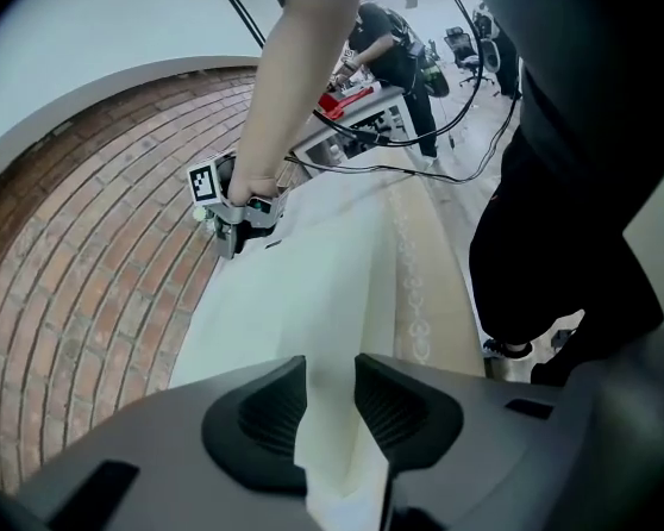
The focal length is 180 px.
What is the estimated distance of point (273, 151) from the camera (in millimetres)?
212

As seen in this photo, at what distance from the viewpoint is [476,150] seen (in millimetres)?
1379

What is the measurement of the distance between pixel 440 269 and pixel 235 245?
0.337 metres

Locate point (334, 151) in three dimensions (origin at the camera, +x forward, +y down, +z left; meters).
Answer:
(0.879, -0.612, -0.020)

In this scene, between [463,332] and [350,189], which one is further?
[350,189]

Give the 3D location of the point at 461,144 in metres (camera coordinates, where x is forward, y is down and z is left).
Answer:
(1.533, -1.331, -1.423)

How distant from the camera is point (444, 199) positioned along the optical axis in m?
1.264

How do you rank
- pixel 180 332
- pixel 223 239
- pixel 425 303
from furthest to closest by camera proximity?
pixel 180 332, pixel 223 239, pixel 425 303

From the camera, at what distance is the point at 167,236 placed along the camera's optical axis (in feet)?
1.350

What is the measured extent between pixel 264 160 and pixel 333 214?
161 mm

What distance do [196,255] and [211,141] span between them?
52.1 cm

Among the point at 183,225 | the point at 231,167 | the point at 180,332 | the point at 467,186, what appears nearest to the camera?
the point at 231,167

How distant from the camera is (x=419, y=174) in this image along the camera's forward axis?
0.288 m

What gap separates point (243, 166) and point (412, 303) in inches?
10.94

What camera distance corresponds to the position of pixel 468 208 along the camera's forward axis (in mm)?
1114

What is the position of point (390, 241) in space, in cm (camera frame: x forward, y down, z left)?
(23.3, -3.3, -7.8)

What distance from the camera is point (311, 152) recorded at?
49.17 inches

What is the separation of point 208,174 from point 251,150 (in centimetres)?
7.9

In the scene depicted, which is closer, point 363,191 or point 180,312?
point 363,191

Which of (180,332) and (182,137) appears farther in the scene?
(182,137)

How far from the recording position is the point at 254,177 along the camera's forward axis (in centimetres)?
23.7

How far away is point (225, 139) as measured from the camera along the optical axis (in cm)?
66.0

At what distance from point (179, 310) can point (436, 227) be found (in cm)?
61.8
